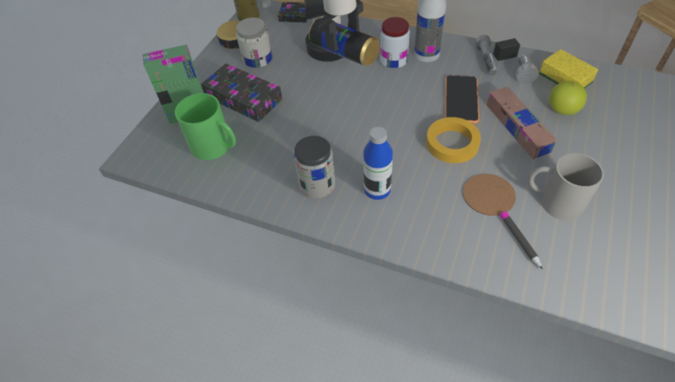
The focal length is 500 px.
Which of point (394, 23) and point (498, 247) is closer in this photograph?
point (498, 247)

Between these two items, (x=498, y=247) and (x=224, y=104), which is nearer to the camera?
(x=498, y=247)

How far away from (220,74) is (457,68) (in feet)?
1.90

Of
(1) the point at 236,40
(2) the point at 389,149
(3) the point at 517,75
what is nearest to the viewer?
(2) the point at 389,149

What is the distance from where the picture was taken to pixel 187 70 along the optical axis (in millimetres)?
1069

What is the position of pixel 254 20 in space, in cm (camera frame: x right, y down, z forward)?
(-20.3, -41.8, 122.7)

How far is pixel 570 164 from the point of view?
937 mm

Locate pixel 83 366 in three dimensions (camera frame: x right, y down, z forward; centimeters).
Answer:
(-84.8, 58.7, 167.7)

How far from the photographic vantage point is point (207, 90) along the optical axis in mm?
1188

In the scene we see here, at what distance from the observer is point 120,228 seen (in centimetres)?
201.4

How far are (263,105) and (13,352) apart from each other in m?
1.33

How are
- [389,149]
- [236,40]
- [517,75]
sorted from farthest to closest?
1. [236,40]
2. [517,75]
3. [389,149]

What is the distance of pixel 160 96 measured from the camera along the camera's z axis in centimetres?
110.0

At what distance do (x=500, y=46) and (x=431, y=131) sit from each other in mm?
325

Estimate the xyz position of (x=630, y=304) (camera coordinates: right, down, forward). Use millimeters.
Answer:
(493, 191, 842)

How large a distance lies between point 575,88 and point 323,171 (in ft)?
1.89

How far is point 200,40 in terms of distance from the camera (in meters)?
2.75

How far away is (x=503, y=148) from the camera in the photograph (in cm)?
106.7

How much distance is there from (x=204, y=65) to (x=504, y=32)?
1903 mm

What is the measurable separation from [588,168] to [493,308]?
3.018 ft

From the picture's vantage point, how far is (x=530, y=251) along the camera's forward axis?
0.90 metres

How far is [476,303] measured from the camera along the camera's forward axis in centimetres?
173.8
